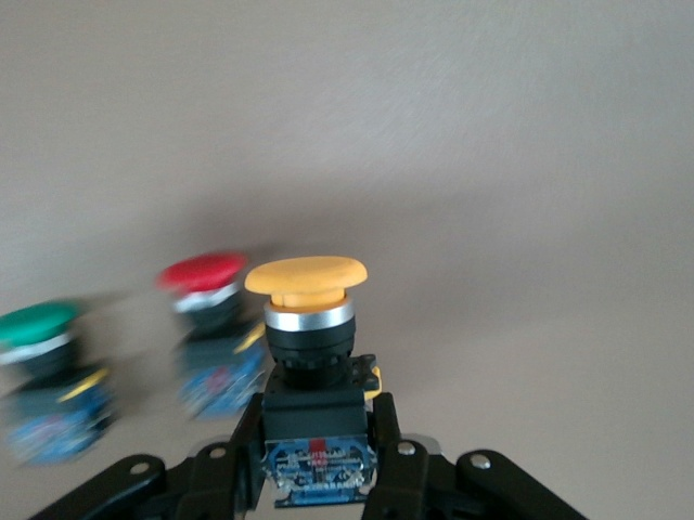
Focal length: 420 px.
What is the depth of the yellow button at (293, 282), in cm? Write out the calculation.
Real size ≈ 4.0 cm
Endpoints: (245, 285), (364, 279)
Size in pixels = √((364 - 245)² + (285 - 279)²) = 119 px
Depth = focal length × real size / size in pixels = 420 × 4.0 / 119 = 14.1 cm
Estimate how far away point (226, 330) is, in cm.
21.6
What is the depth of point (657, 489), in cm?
26.7
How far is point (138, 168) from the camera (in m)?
0.215
